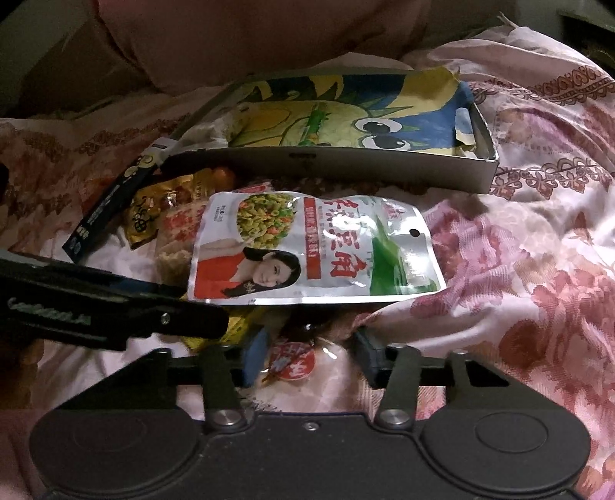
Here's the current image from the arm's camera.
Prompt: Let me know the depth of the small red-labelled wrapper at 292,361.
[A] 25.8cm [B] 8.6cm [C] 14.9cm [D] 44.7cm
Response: [C]

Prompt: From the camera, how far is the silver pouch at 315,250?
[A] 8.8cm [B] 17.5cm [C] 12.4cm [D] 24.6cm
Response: [B]

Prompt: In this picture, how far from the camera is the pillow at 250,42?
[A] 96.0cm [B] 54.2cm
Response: [B]

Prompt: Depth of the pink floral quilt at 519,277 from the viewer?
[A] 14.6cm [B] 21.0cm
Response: [A]

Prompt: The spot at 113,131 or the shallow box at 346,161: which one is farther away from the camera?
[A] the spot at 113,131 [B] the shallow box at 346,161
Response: [A]

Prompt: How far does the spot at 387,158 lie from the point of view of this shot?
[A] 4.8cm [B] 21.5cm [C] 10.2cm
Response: [B]

